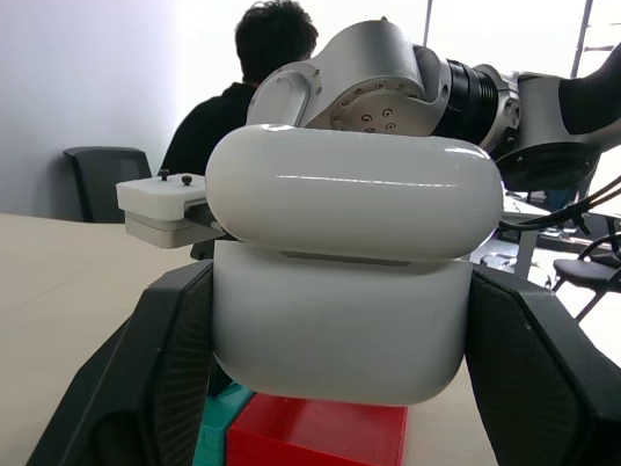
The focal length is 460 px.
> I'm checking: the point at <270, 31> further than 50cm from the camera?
yes
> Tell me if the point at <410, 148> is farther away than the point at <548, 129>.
no
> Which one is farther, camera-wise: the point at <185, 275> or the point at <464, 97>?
point at <464, 97>
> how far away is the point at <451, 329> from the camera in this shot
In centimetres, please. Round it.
9
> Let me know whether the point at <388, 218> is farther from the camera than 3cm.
yes
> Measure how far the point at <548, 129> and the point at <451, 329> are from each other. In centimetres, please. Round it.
28
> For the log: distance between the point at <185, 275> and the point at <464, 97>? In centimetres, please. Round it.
24
